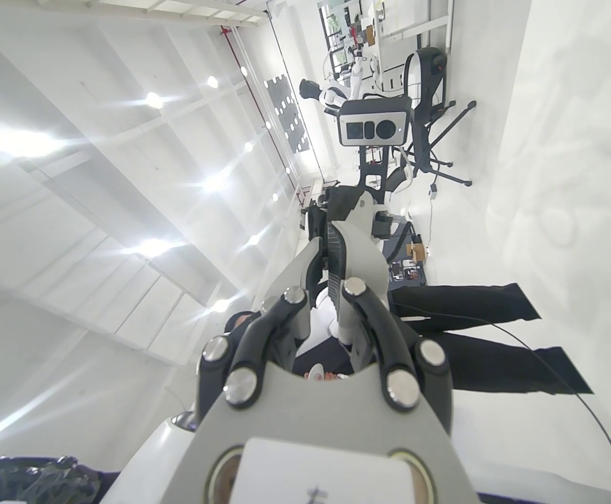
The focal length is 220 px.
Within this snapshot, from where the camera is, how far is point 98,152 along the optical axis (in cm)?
318.2

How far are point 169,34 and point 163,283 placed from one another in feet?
16.275

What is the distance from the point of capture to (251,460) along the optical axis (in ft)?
0.150

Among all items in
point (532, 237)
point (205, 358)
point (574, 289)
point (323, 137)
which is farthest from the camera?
point (323, 137)

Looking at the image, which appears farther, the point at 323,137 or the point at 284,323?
the point at 323,137

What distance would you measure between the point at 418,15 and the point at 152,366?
6320mm

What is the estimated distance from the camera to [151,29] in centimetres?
401.7

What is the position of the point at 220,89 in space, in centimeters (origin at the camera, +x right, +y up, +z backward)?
(-259.1, 366.9, -534.6)

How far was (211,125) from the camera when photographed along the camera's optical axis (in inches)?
195.87

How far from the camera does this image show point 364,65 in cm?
213.2

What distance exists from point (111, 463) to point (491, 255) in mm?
5464

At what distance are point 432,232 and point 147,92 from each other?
5.590 m

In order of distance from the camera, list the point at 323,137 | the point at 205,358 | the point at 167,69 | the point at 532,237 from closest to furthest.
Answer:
1. the point at 205,358
2. the point at 532,237
3. the point at 167,69
4. the point at 323,137

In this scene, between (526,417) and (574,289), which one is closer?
(574,289)

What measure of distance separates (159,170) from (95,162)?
2.633 ft

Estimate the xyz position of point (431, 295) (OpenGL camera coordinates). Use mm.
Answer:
(347, -193, -684)

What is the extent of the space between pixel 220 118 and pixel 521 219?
21.060ft

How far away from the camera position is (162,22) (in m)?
4.193

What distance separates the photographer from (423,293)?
2.284ft

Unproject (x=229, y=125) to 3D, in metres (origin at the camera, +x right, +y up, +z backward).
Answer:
(-2.435, 2.866, -5.497)

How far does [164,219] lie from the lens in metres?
3.871

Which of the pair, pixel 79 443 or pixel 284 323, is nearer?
pixel 284 323

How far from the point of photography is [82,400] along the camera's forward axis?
9.167 feet
